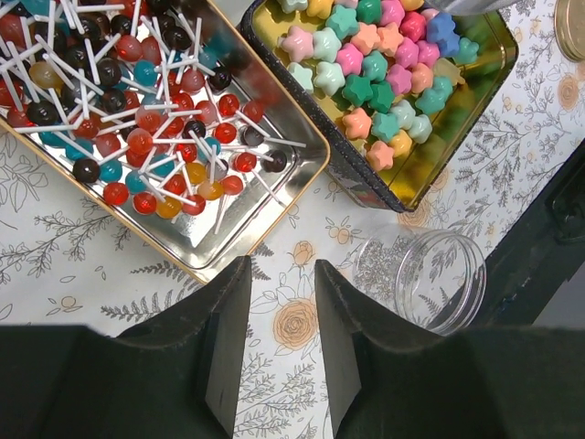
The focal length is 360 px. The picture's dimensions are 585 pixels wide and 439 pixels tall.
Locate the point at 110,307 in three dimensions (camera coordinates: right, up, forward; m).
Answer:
(-0.111, -0.054, 0.226)

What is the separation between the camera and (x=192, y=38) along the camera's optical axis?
20.7 centimetres

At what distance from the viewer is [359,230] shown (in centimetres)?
30.1

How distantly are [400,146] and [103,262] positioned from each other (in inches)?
9.16

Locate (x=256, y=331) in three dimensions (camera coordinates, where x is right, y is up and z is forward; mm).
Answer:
(-22, -82, 271)

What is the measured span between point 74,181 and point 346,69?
7.71 inches

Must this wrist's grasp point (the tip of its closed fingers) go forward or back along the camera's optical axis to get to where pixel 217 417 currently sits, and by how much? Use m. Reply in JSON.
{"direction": "back", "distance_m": 0.073}

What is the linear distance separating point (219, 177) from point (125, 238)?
7.1 centimetres

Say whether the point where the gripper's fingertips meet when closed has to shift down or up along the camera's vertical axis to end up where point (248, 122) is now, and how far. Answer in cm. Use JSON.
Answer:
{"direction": "up", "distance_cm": 8.3}

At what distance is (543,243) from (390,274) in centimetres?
22.8

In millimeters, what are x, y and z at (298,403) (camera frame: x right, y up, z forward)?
(11, -149, 293)

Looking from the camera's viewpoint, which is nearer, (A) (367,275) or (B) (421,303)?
(A) (367,275)

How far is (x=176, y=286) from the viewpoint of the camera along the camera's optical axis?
24.2 centimetres

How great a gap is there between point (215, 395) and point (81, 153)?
0.175 m

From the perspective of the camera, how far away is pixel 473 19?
0.287 metres

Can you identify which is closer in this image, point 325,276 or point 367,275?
point 325,276

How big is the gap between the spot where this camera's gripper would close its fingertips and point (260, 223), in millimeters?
115

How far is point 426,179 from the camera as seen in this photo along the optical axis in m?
0.262

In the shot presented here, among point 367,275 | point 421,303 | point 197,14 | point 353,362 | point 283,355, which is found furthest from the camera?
point 421,303

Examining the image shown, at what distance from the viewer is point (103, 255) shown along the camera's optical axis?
0.728 ft

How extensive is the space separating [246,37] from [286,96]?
38 mm

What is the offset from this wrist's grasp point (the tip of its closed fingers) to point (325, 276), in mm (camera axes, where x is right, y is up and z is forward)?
(15, 0, -31)

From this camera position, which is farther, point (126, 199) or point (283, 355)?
point (283, 355)

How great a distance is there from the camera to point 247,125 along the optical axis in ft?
0.806

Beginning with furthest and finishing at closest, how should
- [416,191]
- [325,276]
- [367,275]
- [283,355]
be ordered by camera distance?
[367,275] > [283,355] > [416,191] > [325,276]

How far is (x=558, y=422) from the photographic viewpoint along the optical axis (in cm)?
2.9

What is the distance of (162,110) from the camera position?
0.687 ft
